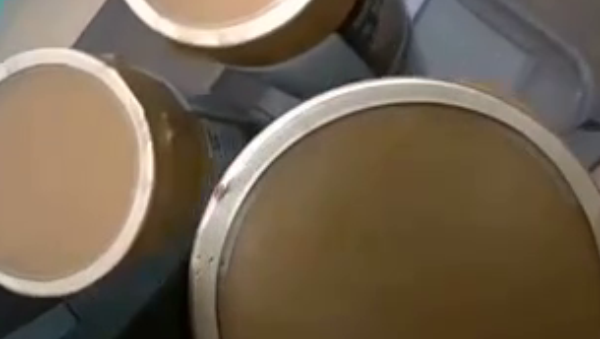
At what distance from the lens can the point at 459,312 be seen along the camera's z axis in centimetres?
8.0

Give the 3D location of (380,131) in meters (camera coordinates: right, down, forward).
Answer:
(0.010, -0.005, 0.082)

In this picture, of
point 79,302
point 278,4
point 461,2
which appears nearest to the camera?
point 79,302

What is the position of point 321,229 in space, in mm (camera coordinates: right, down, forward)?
(3, 8, 82)

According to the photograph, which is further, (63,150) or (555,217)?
(63,150)

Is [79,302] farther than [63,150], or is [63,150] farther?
[63,150]

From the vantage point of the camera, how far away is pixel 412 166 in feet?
0.266

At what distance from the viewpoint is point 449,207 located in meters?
0.081

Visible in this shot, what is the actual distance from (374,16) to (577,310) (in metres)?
0.108

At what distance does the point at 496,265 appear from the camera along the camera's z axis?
0.080 metres

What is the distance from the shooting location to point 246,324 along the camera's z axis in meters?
0.082

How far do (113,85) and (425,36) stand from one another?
143 millimetres

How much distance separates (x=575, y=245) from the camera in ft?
0.261

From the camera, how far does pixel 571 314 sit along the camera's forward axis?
0.079 metres

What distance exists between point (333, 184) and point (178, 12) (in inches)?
2.87

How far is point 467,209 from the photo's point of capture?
3.16 inches

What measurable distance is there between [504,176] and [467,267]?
1.2 centimetres

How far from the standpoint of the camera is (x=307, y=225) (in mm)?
82

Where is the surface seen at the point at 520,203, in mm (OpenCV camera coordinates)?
(28, 4, 80)

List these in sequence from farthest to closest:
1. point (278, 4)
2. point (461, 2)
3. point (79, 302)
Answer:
point (461, 2)
point (278, 4)
point (79, 302)

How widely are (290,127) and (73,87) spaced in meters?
0.071

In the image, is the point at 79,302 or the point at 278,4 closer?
the point at 79,302

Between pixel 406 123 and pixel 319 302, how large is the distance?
0.083ft
